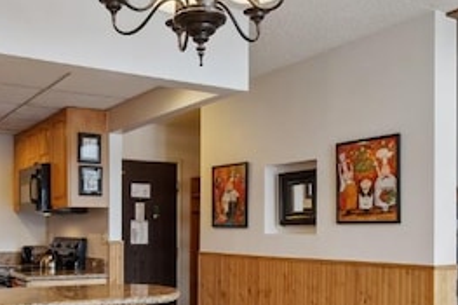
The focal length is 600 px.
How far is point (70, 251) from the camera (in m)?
5.059
